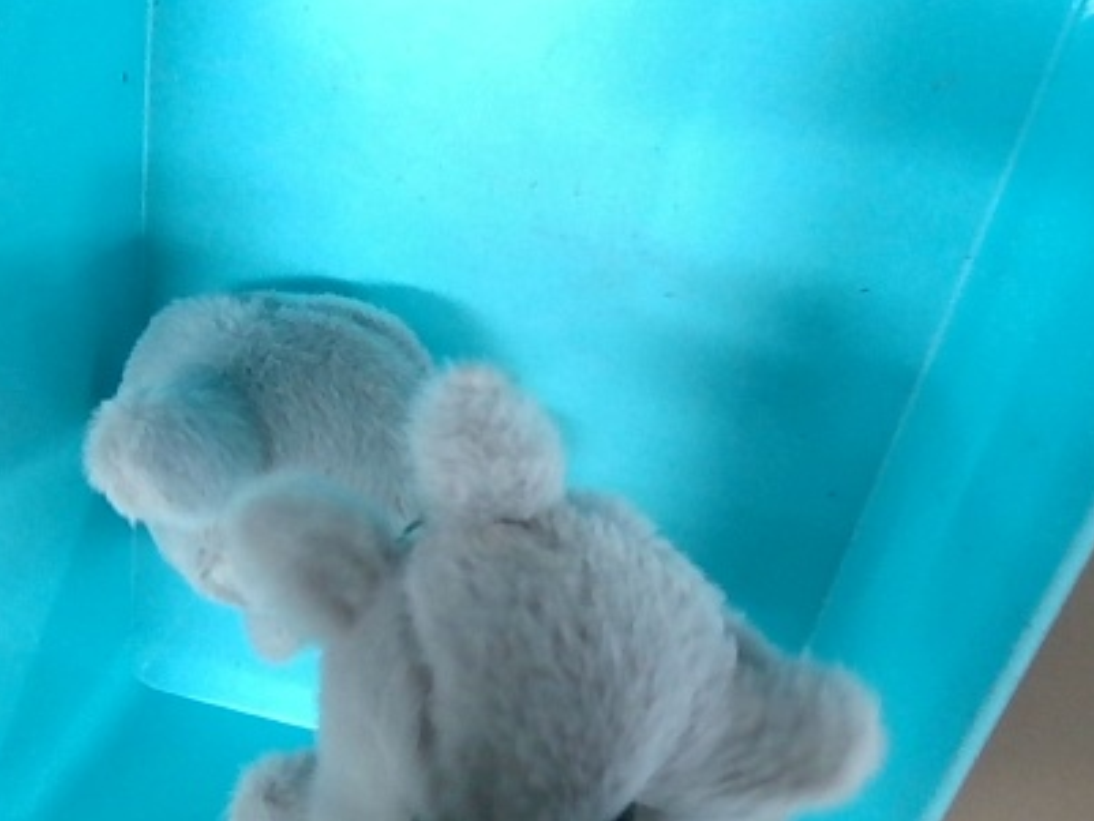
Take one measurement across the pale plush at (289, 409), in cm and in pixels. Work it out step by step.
Physical size ≈ 8.0 cm
Endpoints: (164, 552), (376, 310)
Size in pixels = √((376 − 164)² + (552 − 310)²) = 322 px
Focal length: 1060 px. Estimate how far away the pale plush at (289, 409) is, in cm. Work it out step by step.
Depth = focal length × physical size / size in pixels = 1060 × 8.0 / 322 = 26.3 cm
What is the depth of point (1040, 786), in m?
0.361
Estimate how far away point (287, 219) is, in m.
0.286
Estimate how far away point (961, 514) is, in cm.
25.3
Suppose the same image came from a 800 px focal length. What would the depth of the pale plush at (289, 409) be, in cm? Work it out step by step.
Depth = focal length × physical size / size in pixels = 800 × 8.0 / 322 = 19.9 cm
